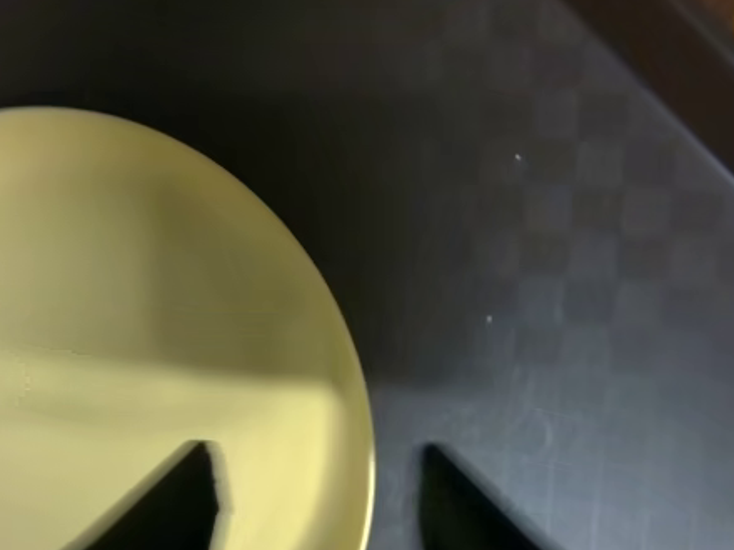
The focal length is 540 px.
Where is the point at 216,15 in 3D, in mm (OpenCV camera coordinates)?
(-45, -77, 157)

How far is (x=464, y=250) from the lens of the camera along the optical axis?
156mm

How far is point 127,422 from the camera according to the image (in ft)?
0.532

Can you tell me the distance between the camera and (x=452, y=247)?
0.513 feet

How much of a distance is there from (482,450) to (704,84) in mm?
114

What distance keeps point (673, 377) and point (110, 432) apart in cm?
16.5

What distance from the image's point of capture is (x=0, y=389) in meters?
0.163

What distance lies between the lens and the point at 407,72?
155mm

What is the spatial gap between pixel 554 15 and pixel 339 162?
0.228 ft

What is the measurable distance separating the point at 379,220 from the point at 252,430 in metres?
0.073

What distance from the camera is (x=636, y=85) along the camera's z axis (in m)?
0.152

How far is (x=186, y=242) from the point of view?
160 millimetres

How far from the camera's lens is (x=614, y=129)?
0.502 feet

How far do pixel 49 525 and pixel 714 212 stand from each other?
218 millimetres

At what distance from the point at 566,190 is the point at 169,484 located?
0.415 ft

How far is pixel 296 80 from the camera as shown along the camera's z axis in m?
0.157

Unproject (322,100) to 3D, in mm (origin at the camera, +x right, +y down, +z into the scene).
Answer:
(-13, -50, 157)

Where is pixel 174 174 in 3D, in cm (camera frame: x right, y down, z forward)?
(-5.7, -3.0, 15.6)
